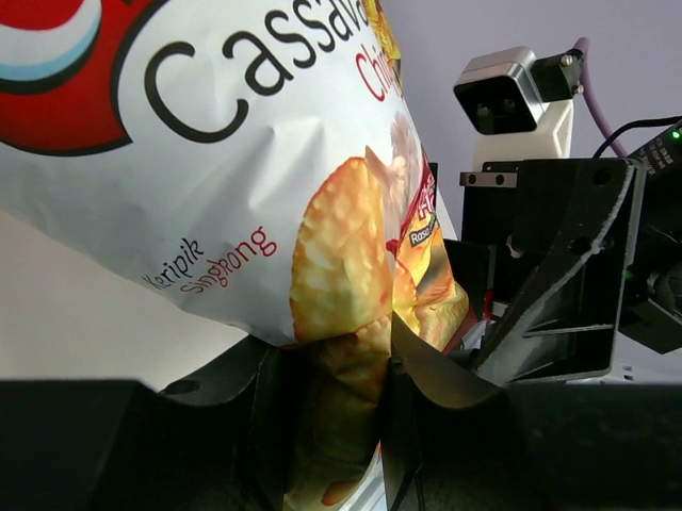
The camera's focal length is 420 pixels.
Q1. Let me know the depth of the point at (293, 58).
[a] 3.2 in
[b] 5.4 in
A1. a

Q2. Let me know the depth of the point at (265, 166).
[a] 1.6 in
[b] 11.2 in
[c] 3.1 in
[d] 5.9 in
A2. c

Q3. Let me know the depth of the point at (536, 203).
[a] 12.6 in
[b] 26.1 in
[c] 8.7 in
[d] 18.1 in
A3. c

Q4. Let me know the depth of the point at (274, 79).
[a] 3.1 in
[b] 6.2 in
A4. a

